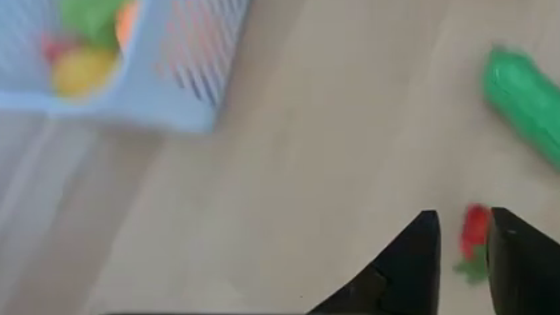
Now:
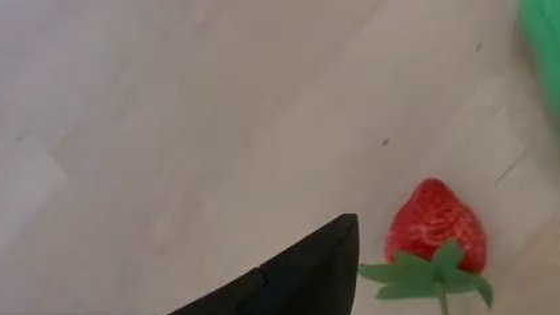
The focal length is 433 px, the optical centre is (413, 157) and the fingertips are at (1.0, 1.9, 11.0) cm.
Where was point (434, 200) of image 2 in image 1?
[477, 216]
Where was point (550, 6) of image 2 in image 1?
[502, 84]
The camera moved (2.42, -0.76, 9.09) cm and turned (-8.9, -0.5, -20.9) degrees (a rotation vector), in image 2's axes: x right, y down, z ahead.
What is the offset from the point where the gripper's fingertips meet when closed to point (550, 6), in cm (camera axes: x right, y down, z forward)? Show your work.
Match in image 1: (502, 84)
Lens distortion: small
Without the rotation = (502, 84) rotated by (8.9, 0.5, 20.9) degrees = (542, 53)
Disparity in y = 53 − 6 = 47 px
Pixels from centre = 53 − 157 = -104 px
Depth = (focal length × move down − pixels from centre × move ahead) ÷ disparity = (433 × (-0.76) − (-104) × 9.09) ÷ 47 = (-329.08 − (-945.36)) ÷ 47 = 616.28 ÷ 47 = 13.1 cm
Right of the camera = (x − centre x) × depth ÷ focal length = (550 − 413) × 13.1 ÷ 433 = 4.1 cm
Down from the camera = (y − centre y) × depth ÷ focal length = (6 − 157) × 13.1 ÷ 433 = -4.6 cm
Offset = (right, down, depth) − fingertips = (4.1, -4.6, 13.1) − (1.0, 1.9, 11.0) = (3.1, -6.5, 2.1) cm
Between the fingers? no
